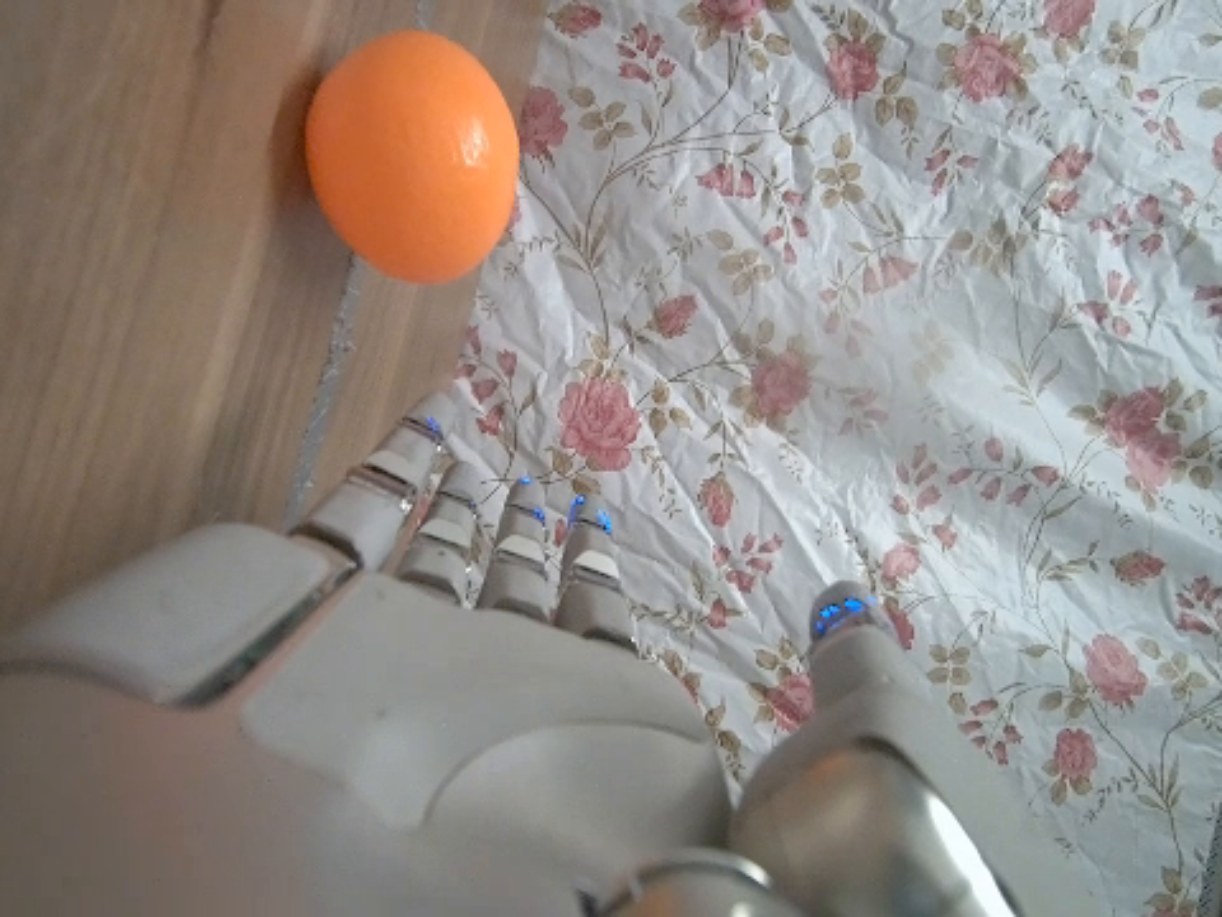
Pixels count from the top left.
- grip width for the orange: 7.1 centimeters
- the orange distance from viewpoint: 18.0 centimeters
